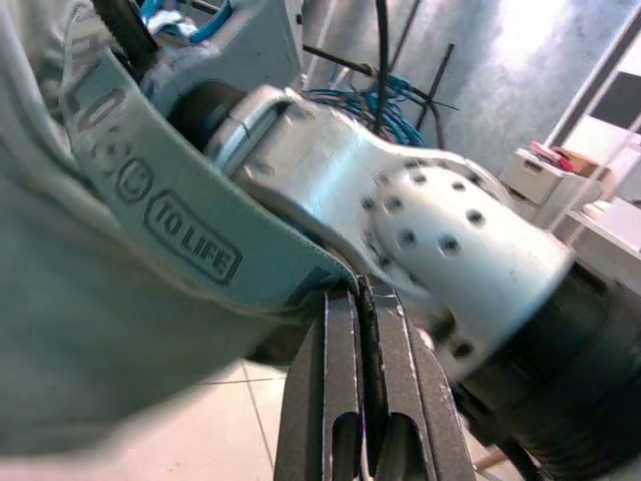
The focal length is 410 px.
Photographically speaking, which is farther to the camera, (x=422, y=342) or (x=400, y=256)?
(x=400, y=256)

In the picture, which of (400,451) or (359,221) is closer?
(400,451)

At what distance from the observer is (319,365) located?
7.3 centimetres

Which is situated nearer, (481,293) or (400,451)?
(400,451)

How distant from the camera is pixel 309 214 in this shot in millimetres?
108

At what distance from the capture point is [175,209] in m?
0.097

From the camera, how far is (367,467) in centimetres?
6.7

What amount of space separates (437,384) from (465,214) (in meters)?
0.065

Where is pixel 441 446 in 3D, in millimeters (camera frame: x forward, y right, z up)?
(61, 18, -31)

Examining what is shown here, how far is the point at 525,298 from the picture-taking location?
0.369ft

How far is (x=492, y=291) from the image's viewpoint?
11.3 centimetres

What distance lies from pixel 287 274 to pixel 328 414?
0.135ft

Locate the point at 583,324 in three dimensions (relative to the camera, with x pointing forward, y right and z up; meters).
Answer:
(0.118, 0.076, -0.025)

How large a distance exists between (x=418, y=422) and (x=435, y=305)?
0.060m

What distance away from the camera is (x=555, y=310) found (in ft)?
0.391

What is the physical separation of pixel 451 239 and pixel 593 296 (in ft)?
0.160

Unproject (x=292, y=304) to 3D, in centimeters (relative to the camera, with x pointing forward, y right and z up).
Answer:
(10.3, -0.8, -1.6)

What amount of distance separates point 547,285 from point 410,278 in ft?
0.126

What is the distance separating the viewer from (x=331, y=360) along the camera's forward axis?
0.241 ft

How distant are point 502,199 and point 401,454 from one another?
0.321 feet

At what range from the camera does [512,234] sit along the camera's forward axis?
0.390 ft
